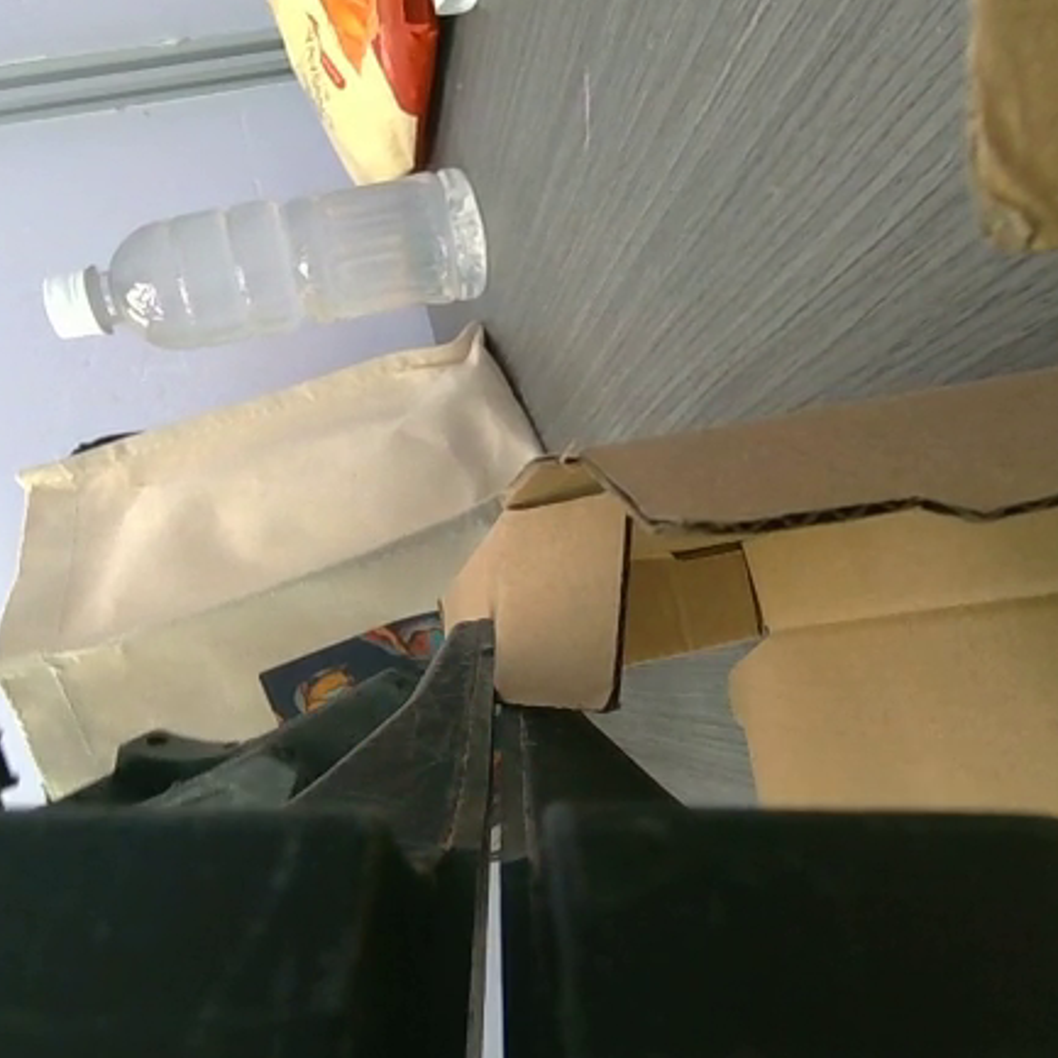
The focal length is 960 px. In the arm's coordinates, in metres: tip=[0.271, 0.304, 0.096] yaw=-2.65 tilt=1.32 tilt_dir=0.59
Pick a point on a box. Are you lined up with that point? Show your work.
Box: pixel (929, 553)
Where the gripper would land if lowered straight down: (964, 551)
Gap right in the picture ≈ -0.006 m
Gap up in the picture ≈ -0.008 m
Picture right, in the arm's axes = (cos(yaw), sin(yaw)) = (cos(-2.65), sin(-2.65)) = (-0.882, -0.472)
Picture up, in the arm's axes = (-sin(yaw), cos(yaw)) = (0.472, -0.882)
Move = gap right * picture right + gap up * picture up = -0.006 * (-0.882, -0.472) + (-0.008) * (0.472, -0.882) = (0.002, 0.010) m
Target = tip + move = (0.271, 0.304) + (0.002, 0.010) = (0.273, 0.314) m
Distance to move = sqrt(0.002^2 + 0.010^2) = 0.010 m
Lined up (within 0.02 m)? 0.010 < 0.02, so yes
